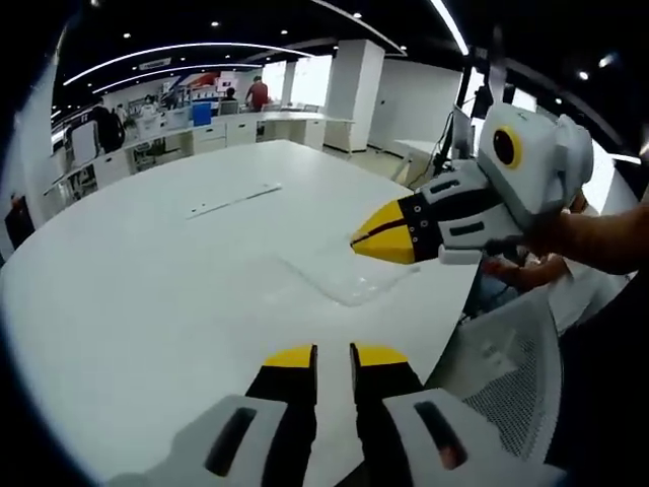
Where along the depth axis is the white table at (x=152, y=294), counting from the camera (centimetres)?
roughly 27.3 cm

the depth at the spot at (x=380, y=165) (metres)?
roughly 3.285 m

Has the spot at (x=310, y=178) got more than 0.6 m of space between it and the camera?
yes

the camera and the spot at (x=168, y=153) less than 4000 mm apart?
yes

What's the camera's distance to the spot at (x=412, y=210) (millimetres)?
roughly 168 mm

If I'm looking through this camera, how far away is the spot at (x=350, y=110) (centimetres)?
roughly 306.4 cm

